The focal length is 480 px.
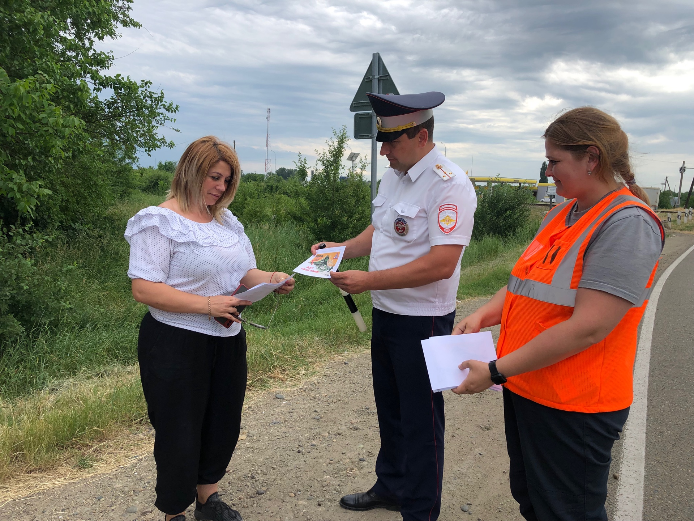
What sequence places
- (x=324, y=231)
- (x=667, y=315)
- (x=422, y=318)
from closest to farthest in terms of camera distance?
(x=422, y=318)
(x=667, y=315)
(x=324, y=231)

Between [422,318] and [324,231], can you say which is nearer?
[422,318]

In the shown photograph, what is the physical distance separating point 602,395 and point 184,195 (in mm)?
2109

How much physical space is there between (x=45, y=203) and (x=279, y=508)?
26.2 feet

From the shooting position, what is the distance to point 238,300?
2436 mm

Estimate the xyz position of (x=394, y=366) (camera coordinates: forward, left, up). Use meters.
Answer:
(2.62, -0.26, -0.58)

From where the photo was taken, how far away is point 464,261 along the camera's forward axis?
42.0 ft

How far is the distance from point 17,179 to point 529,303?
18.0 feet

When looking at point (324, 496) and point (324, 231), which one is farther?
point (324, 231)

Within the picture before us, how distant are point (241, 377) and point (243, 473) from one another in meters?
0.94

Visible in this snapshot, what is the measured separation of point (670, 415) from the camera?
4168mm

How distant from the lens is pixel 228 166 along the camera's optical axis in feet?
8.61

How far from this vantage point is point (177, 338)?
2.43 meters

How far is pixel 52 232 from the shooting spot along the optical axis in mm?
8797

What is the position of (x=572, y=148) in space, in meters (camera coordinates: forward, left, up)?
(1.70, -0.79, 0.39)

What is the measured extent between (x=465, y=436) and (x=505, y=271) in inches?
288

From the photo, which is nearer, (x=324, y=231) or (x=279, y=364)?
(x=279, y=364)

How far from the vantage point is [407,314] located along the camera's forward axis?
100 inches

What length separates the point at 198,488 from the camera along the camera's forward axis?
2812 millimetres

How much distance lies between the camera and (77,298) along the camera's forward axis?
23.0ft

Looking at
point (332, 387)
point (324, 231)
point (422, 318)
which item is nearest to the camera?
point (422, 318)

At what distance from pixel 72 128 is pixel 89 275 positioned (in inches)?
153

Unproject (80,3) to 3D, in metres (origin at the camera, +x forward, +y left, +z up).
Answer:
(7.47, 4.14, 3.98)
